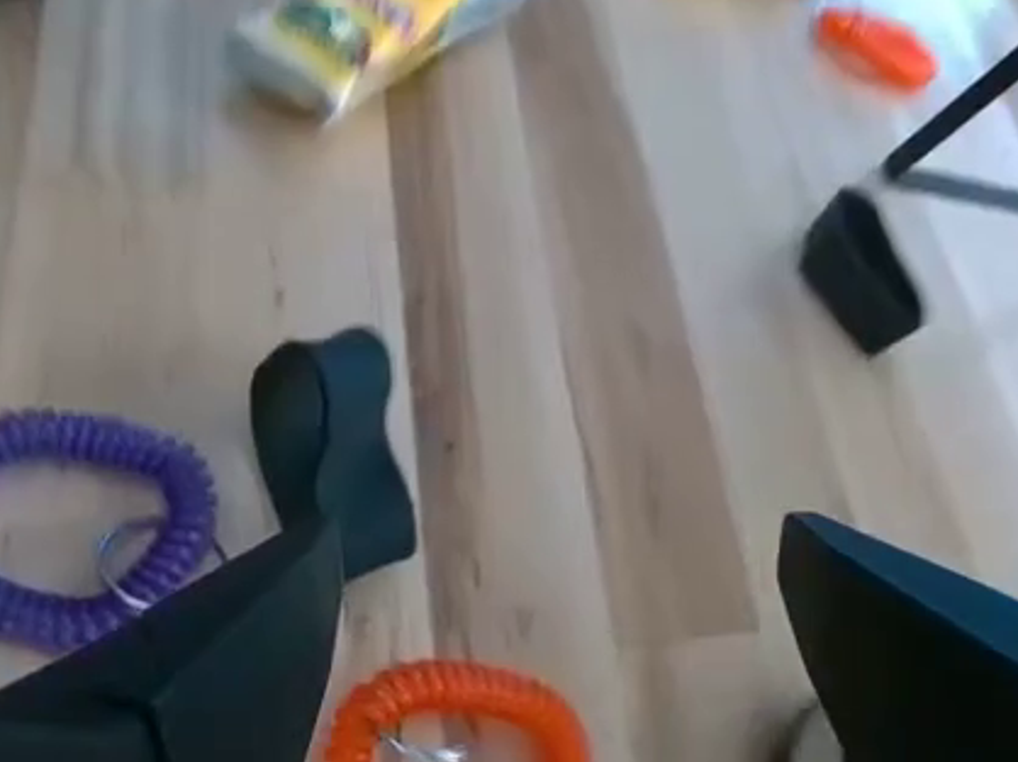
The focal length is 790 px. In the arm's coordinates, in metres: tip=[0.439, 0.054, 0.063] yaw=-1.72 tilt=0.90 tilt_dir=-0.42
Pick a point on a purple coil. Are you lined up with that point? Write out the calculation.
Purple coil: at (52, 622)
Going straight down, the gripper lands at: (445, 647)
Gap right in the image ≈ -0.076 m
Gap up in the image ≈ -0.002 m
Image right, in the arm's axes = (cos(yaw), sin(yaw)) = (cos(-1.72), sin(-1.72)) = (-0.149, -0.989)
Image up, in the arm's axes = (-sin(yaw), cos(yaw)) = (0.989, -0.149)
Move = gap right × image right + gap up × image up = -0.076 × (-0.149, -0.989) + (-0.002) × (0.989, -0.149) = (0.009, 0.075) m
Target = tip + move = (0.439, 0.054) + (0.009, 0.075) = (0.448, 0.129) m
Length of the move = √(0.009² + 0.075²) = 0.076 m
Lined up (within 0.02 m)? 0.076 ≥ 0.02, so no
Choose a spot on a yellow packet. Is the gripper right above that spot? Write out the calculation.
Yellow packet: at (344, 37)
Going straight down, the gripper lands at: (445, 647)
Gap right in the image ≈ -0.041 m
Gap up in the image ≈ 0.144 m
Image right, in the arm's axes = (cos(yaw), sin(yaw)) = (cos(-1.72), sin(-1.72)) = (-0.149, -0.989)
Image up, in the arm's axes = (-sin(yaw), cos(yaw)) = (0.989, -0.149)
Move = gap right × image right + gap up × image up = -0.041 × (-0.149, -0.989) + 0.144 × (0.989, -0.149) = (0.149, 0.019) m
Target = tip + move = (0.439, 0.054) + (0.149, 0.019) = (0.588, 0.073) m
Length of the move = √(0.149² + 0.019²) = 0.150 m
Lined up (within 0.02 m)? 0.150 ≥ 0.02, so no
